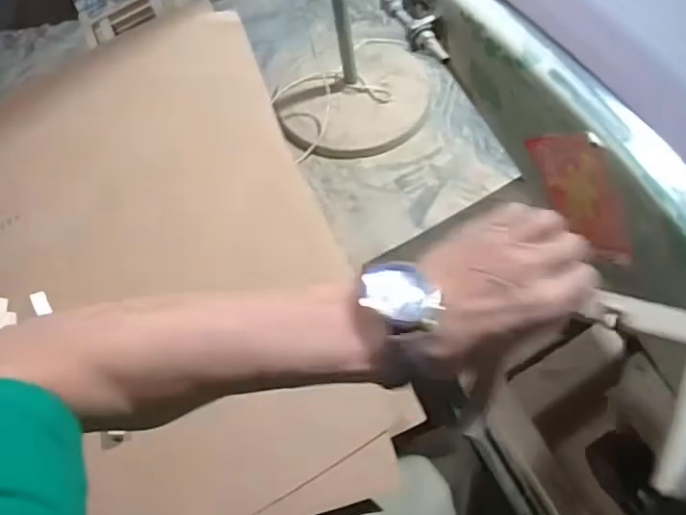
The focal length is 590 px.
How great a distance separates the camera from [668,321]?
0.331m

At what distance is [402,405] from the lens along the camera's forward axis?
58.9 cm

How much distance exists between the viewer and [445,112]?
1458 mm

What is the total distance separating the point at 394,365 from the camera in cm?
30.4

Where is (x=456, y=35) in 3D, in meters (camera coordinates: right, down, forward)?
(0.132, -0.249, 0.630)

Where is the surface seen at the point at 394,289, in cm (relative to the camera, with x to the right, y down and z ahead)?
(2.7, 1.7, 30.6)

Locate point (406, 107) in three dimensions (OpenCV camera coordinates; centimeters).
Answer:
(16.4, -37.9, 147.0)

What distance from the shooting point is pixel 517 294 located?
312 mm

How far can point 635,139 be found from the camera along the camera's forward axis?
481 millimetres

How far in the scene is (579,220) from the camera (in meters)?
0.584

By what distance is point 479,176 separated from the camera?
4.365 feet

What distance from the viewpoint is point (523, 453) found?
0.571m
